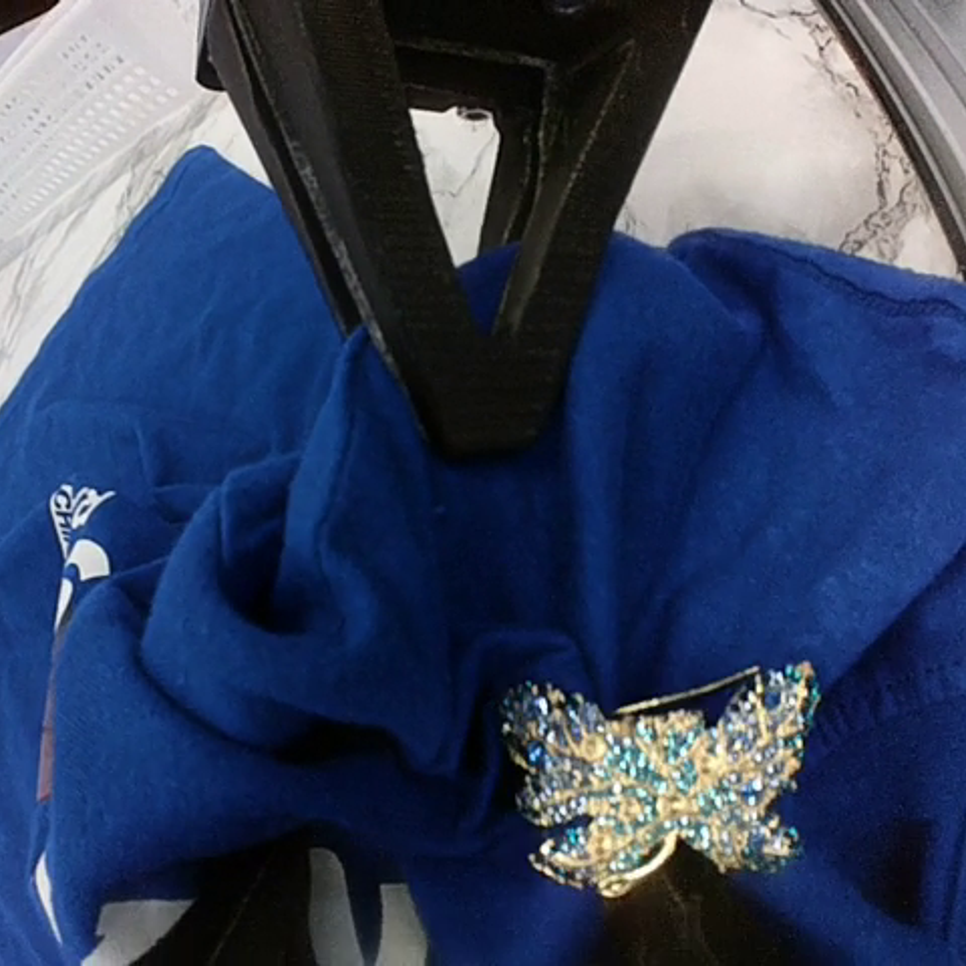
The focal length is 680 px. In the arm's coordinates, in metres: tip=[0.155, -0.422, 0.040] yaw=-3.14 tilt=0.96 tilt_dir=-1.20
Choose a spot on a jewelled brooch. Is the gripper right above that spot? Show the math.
Jewelled brooch: pixel (632, 783)
Spot straight below the gripper: (461, 849)
Offset right in the image ≈ 0.029 m
Offset up in the image ≈ 0.009 m
Image right, in the arm's axes = (cos(yaw), sin(yaw)) = (cos(-3.14), sin(-3.14)) = (-1.000, -0.002)
Image up, in the arm's axes = (-sin(yaw), cos(yaw)) = (0.002, -1.000)
Move = offset right * image right + offset up * image up = 0.029 * (-1.000, -0.002) + 0.009 * (0.002, -1.000) = (-0.029, -0.009) m
Goal = tip + move = (0.155, -0.422) + (-0.029, -0.009) = (0.126, -0.431) m
Distance to move = sqrt((-0.029)^2 + (-0.009)^2) = 0.030 m
Lined up (within 0.02 m)? 0.030 >= 0.02, so no
